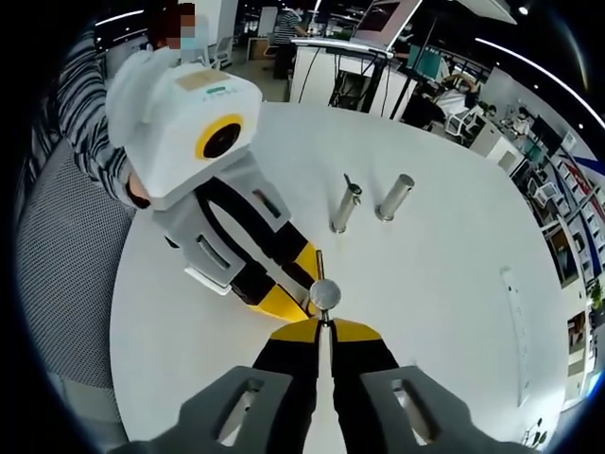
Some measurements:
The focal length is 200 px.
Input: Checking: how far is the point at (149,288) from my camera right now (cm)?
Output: About 14.5 cm from the camera.
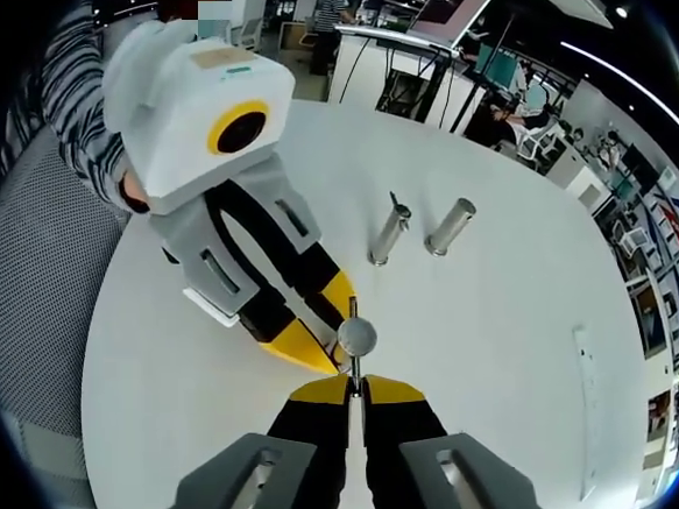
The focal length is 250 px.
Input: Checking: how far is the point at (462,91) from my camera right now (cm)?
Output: About 140.9 cm from the camera.
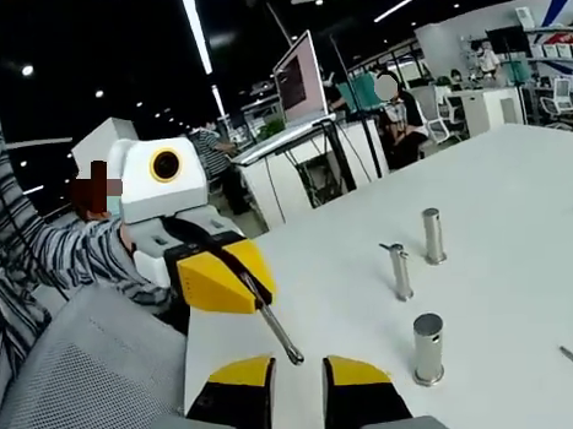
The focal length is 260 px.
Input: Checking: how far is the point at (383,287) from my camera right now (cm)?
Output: About 27.0 cm from the camera.
